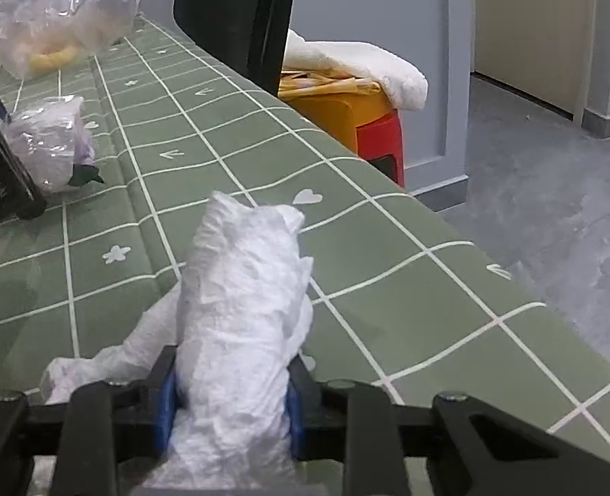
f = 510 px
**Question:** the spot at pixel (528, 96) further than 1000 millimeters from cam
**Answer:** Yep.

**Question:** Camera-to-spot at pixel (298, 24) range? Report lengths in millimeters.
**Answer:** 1090

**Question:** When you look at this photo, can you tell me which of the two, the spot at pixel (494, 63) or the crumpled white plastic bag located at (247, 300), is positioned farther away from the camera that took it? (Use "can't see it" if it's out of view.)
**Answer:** spot at pixel (494, 63)

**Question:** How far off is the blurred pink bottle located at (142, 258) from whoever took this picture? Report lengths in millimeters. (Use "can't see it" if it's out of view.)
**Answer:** can't see it

